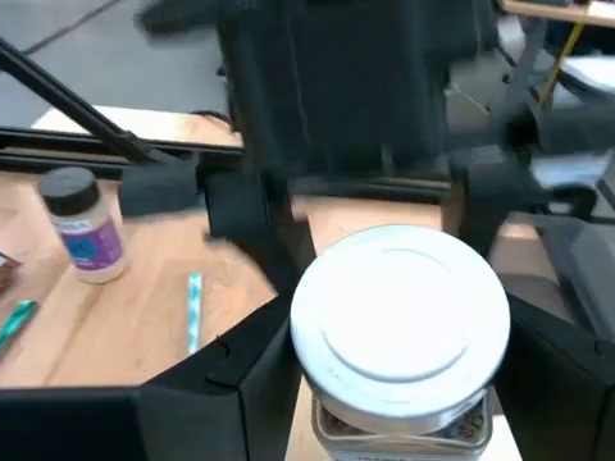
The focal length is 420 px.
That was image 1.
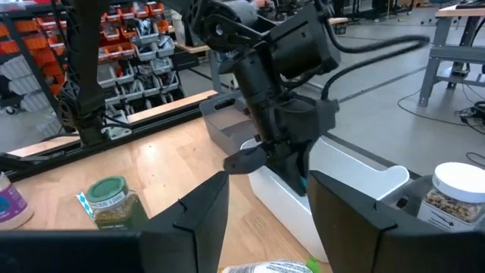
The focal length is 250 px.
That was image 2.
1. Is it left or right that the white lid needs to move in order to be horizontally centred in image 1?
Left.
